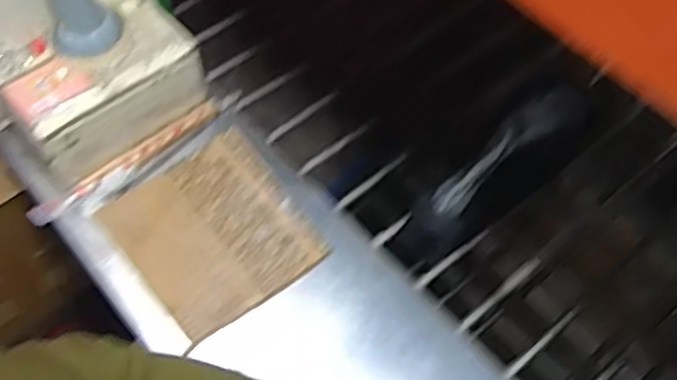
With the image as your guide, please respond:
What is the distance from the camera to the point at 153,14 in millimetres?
821

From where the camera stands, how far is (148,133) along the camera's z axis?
2.654 feet

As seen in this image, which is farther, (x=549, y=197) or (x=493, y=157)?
(x=549, y=197)

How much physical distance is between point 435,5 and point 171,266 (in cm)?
54.0

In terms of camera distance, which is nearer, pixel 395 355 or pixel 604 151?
pixel 395 355

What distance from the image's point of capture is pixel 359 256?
74.9 centimetres

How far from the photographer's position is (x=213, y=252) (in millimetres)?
743

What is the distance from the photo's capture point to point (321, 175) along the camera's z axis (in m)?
0.965

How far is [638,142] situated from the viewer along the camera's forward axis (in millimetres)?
993

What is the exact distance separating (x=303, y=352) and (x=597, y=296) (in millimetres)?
451

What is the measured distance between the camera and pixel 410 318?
71.9cm

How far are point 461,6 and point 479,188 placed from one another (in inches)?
13.39

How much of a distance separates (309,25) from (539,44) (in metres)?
0.318

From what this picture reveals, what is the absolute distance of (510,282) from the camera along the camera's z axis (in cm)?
78.1

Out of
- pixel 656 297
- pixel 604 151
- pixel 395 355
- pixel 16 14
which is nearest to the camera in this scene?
pixel 395 355

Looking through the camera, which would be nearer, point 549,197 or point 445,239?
point 445,239

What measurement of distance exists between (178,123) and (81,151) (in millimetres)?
118

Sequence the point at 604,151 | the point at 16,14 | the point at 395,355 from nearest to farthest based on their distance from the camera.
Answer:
1. the point at 395,355
2. the point at 16,14
3. the point at 604,151

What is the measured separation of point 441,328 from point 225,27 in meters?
0.527

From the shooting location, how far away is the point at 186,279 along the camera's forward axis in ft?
2.391

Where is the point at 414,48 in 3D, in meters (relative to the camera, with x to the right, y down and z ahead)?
(0.106, -0.198, 1.010)

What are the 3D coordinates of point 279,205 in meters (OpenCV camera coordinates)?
(-0.063, 0.016, 0.774)

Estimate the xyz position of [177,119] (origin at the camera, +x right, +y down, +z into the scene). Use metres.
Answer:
(-0.186, -0.081, 0.830)
